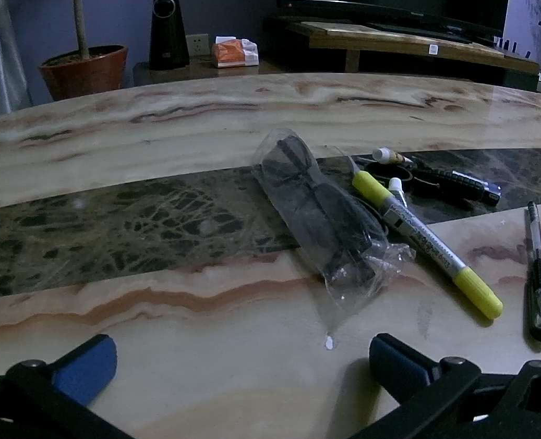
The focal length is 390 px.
Of the speaker at x=164, y=33 and the potted plant at x=84, y=69, the shallower in depth is the potted plant.
In this image, the depth of the marble table at x=199, y=387 is roughly 13.9cm.
Measured from the camera, the closer of the black pen at x=536, y=272 and pixel x=134, y=380 is pixel x=134, y=380.
Between pixel x=526, y=315 and pixel x=352, y=220, the distance is 11.2cm.
In the real scene, the marble table at x=199, y=387 and the yellow marker at x=429, y=247 are separated by 14.1cm, point to point.
Measured in 3D, the distance from the speaker at x=164, y=33 to pixel x=424, y=434 is 120.5cm.
The camera is separated from pixel x=424, y=434 by 6.2cm.
